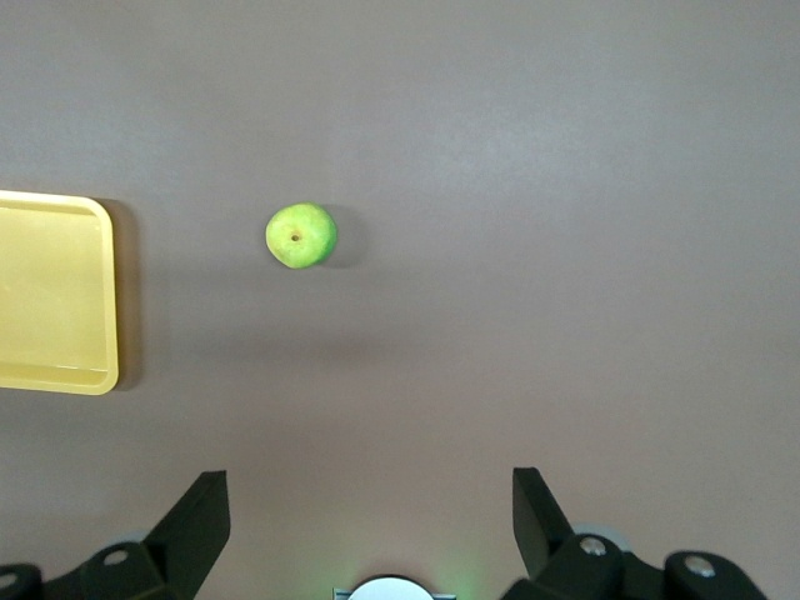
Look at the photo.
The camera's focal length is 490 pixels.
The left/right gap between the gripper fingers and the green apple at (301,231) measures 0.101 m to the left.
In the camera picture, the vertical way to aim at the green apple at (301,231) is up.
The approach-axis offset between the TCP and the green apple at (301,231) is 0.406 m.
